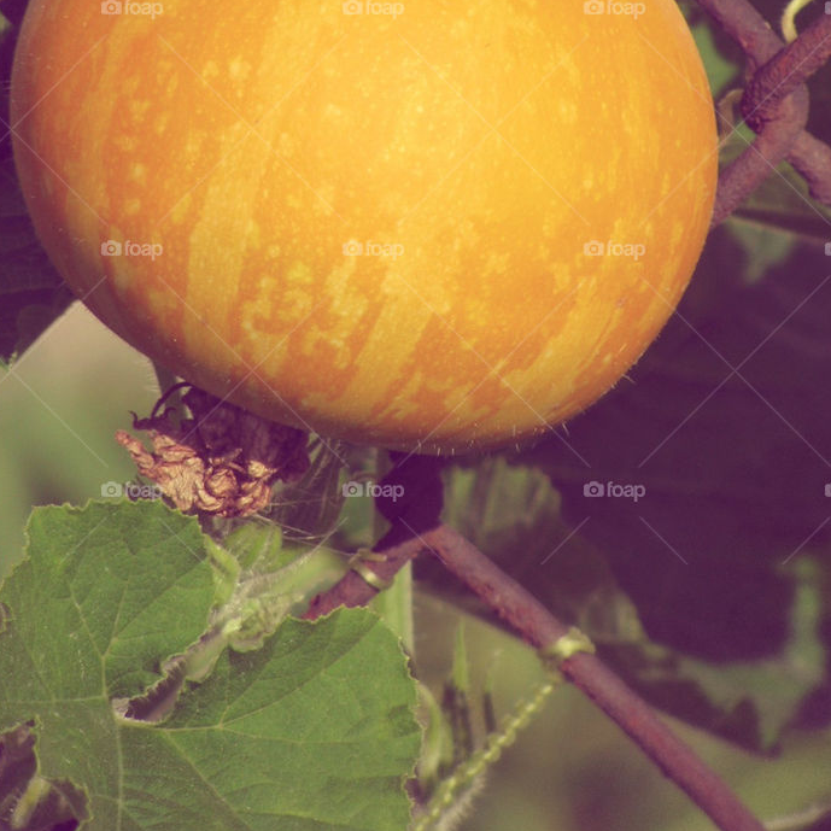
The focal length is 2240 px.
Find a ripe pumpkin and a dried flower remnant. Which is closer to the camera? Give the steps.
Ripe pumpkin: pixel (363, 135), depth ≈ 30.6 cm
Dried flower remnant: pixel (214, 455), depth ≈ 34.5 cm
Comparison: 30.6 < 34.5
Closer to the camera: ripe pumpkin
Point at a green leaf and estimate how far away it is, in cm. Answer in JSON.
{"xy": [717, 504], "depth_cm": 45.3}
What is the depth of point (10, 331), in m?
0.36
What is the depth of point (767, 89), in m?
0.35
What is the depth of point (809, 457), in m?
0.45
